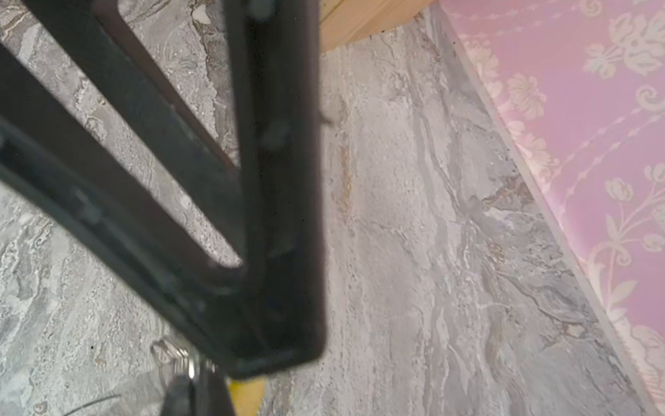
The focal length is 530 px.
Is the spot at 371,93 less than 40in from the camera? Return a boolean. true
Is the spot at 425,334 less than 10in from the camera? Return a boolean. false
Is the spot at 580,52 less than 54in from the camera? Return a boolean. true
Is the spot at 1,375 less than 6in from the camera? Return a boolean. false
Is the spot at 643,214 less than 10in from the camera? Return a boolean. false
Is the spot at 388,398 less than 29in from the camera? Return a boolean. true
